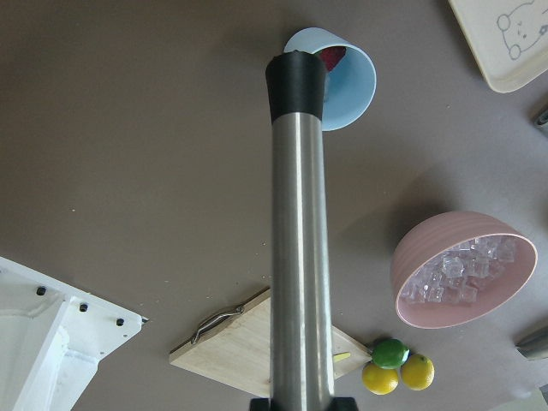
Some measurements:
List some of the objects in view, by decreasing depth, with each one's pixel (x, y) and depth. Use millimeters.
1. yellow lemon: [417, 373], 814 mm
2. yellow lemon: [378, 380], 797 mm
3. green lime: [390, 354], 763 mm
4. wooden cutting board: [235, 353], 704 mm
5. clear ice cube: [449, 295], 609 mm
6. clear ice cube: [467, 294], 602 mm
7. clear ice cube: [435, 294], 598 mm
8. clear ice cube: [455, 283], 588 mm
9. clear ice cube: [437, 276], 586 mm
10. clear ice cube: [496, 268], 578 mm
11. clear ice cube: [479, 266], 567 mm
12. clear ice cube: [452, 267], 561 mm
13. clear ice cube: [505, 252], 549 mm
14. pink bowl: [438, 233], 501 mm
15. light blue cup: [351, 88], 370 mm
16. red fruit: [330, 56], 347 mm

